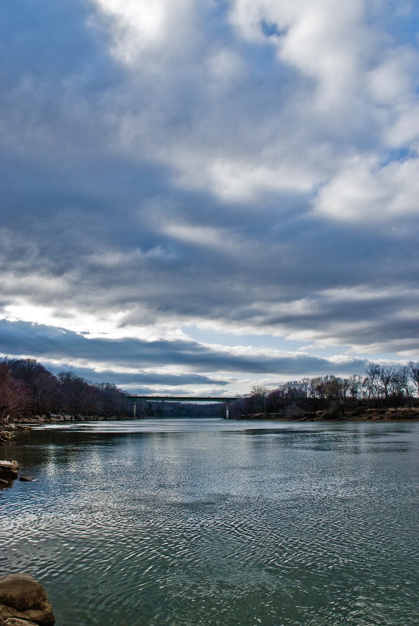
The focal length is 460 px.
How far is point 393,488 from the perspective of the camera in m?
23.7

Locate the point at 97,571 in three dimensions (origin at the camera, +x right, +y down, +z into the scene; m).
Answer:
(-3.00, 6.97, 12.39)

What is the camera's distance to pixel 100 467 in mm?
32909

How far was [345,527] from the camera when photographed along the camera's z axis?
16.5m

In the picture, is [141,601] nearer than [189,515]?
Yes

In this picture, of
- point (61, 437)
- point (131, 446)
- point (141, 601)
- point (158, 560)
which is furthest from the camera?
point (61, 437)

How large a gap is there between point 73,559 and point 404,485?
1811 cm

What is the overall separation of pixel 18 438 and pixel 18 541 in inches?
1998

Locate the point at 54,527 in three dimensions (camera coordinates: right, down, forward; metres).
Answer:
(-5.56, 7.74, 16.51)

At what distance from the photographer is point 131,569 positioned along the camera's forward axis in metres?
12.5

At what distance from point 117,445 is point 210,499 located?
3565 centimetres

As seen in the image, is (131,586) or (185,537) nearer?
(131,586)

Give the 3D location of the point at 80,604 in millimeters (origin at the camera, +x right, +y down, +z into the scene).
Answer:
(-2913, 6615, 10456)

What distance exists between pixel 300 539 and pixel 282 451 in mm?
32607

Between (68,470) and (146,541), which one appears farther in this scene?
(68,470)

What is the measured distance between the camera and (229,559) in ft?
43.8

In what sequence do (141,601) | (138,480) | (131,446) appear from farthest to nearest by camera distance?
(131,446)
(138,480)
(141,601)

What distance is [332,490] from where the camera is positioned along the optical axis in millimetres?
23747

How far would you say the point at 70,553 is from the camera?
13896 millimetres

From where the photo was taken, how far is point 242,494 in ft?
74.3

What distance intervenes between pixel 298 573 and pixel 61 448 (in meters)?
40.5

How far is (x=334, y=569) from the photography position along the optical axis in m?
12.5

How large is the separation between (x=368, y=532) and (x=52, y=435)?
64595mm
